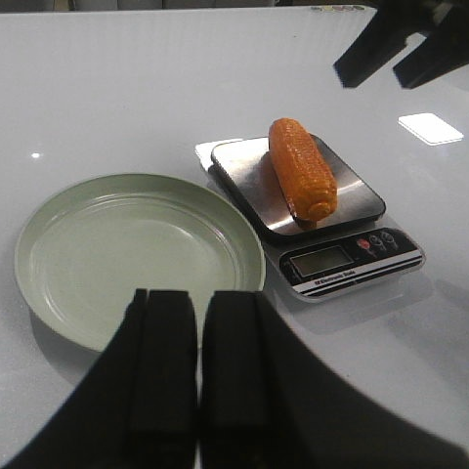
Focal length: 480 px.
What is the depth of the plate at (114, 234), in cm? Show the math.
Real size: about 19.5 cm
Opposite edges: (17, 278), (256, 236)
Size in the image = sqrt((256 - 17)^2 + (278 - 236)^2) = 243 px
Depth = focal length * real size / size in the image = 480 * 19.5 / 243 = 38.5 cm
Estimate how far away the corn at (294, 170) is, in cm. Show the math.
Real size: about 4.3 cm
Opposite edges: (278, 177), (323, 160)
Size in the image = sqrt((323 - 278)^2 + (177 - 160)^2) = 48 px
Depth = focal length * real size / size in the image = 480 * 4.3 / 48 = 43.0 cm
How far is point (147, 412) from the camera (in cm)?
7.6
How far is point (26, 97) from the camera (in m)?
0.590
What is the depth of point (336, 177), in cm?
48.7
